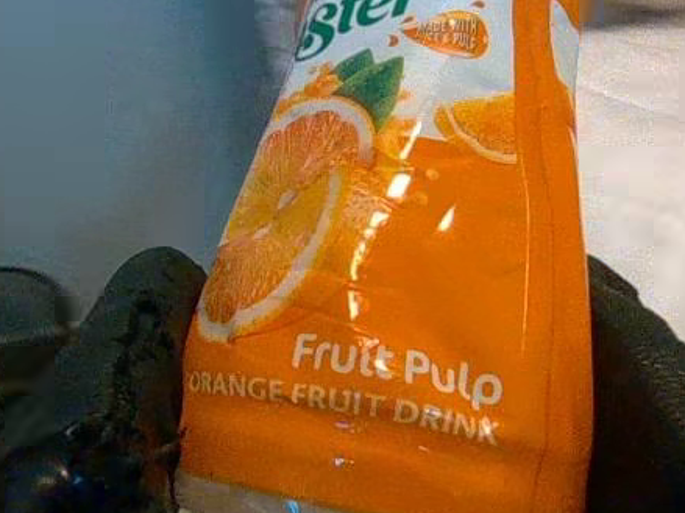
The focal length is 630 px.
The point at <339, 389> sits 0.064 m from the camera.
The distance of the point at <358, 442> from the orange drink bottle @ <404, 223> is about 0.024 m.
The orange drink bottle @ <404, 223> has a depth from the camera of 0.071 m.
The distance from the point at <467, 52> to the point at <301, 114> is 0.023 m.
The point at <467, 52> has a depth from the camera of 0.079 m.
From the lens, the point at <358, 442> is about 0.064 m away.
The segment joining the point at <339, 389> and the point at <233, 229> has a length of 0.028 m.
